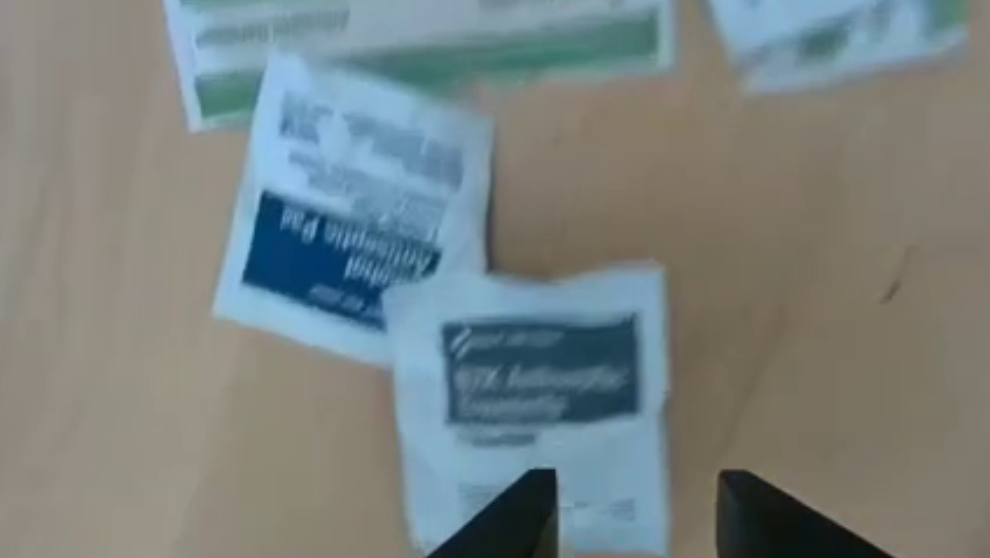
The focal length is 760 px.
Tell me which way, left or right, the TCP should go for the wipe packet seen at column 528, row 358. Reply in plain English.
Pretty sure it's left.
From where this photo was taken, how far away is the wipe packet seen at column 528, row 358? No need to be exact. Reply in plain English.
Approximately 135 millimetres.
